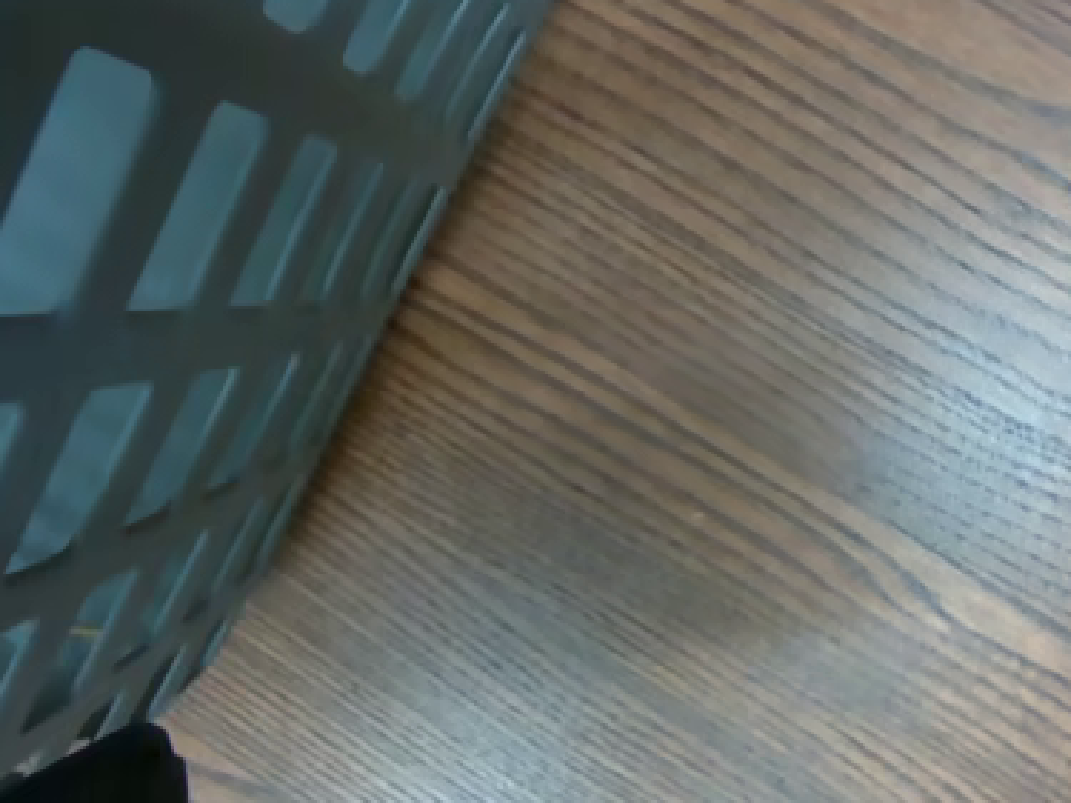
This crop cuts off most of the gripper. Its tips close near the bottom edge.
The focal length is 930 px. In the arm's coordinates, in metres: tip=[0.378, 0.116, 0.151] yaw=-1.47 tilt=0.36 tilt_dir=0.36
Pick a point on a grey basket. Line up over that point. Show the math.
Grey basket: pixel (204, 78)
Going straight down, the gripper lands at: (713, 514)
Gap right in the picture: about -0.050 m
Gap up in the picture: about 0.072 m
Picture right, in the arm's axes = (cos(yaw), sin(yaw)) = (cos(-1.47), sin(-1.47)) = (0.101, -0.995)
Picture up, in the arm's axes = (-sin(yaw), cos(yaw)) = (0.995, 0.101)
Move = gap right * picture right + gap up * picture up = -0.050 * (0.101, -0.995) + 0.072 * (0.995, 0.101) = (0.067, 0.057) m
Goal = tip + move = (0.378, 0.116) + (0.067, 0.057) = (0.445, 0.173) m
Length of the move = sqrt(0.067^2 + 0.057^2) = 0.088 m
Lined up to begin with (within 0.02 m)? 0.088 >= 0.02, so no
